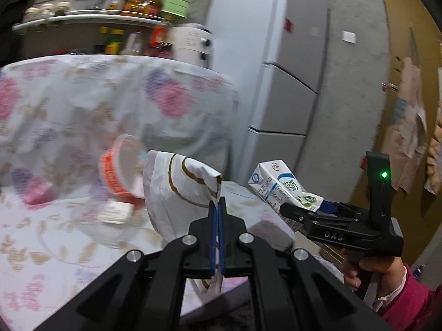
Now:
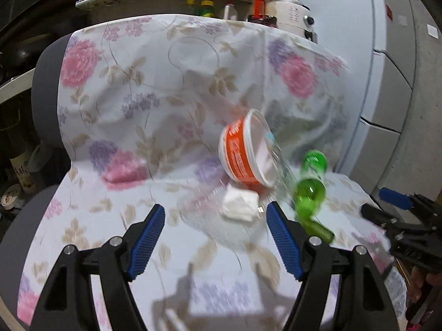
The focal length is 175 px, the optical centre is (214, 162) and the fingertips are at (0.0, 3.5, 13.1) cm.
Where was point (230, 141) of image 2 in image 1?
[105, 162]
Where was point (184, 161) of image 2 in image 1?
[79, 182]
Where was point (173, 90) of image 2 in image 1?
[65, 125]
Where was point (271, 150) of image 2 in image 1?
[141, 167]
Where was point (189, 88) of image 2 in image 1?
[77, 122]
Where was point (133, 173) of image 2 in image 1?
[44, 195]
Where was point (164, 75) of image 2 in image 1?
[60, 112]
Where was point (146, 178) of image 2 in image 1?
[54, 199]
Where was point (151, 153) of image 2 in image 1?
[55, 177]
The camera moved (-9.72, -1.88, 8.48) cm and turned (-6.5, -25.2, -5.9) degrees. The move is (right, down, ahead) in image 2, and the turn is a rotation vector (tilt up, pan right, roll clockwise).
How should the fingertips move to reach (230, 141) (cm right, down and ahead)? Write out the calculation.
In image 1: (105, 162)
Lens distortion: too large to triangulate
Estimated depth ~ 29.1 cm
Right of the camera = (x - centre x) * depth / focal length = (230 - 214) * 29.1 / 175 = 2.7 cm
Down from the camera = (y - centre y) * depth / focal length = (141 - 162) * 29.1 / 175 = -3.5 cm
Offset = (right, down, depth) - fingertips = (2.7, -3.5, 29.1) - (0.0, 3.5, 13.1) = (2.7, -7.0, 16.0) cm
Would the fingertips close on that exact spot? no
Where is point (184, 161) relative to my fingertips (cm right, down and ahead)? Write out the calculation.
In image 1: (79, 182)
Lens distortion: too large to triangulate
Estimated depth ~ 37.1 cm
Right of the camera ~ -6.5 cm
Down from the camera ~ -0.4 cm
Offset = (right, down, depth) - fingertips = (-6.5, -0.4, 37.1) - (0.0, 3.5, 13.1) = (-6.5, -3.9, 24.0) cm
Would the fingertips close on that exact spot? no
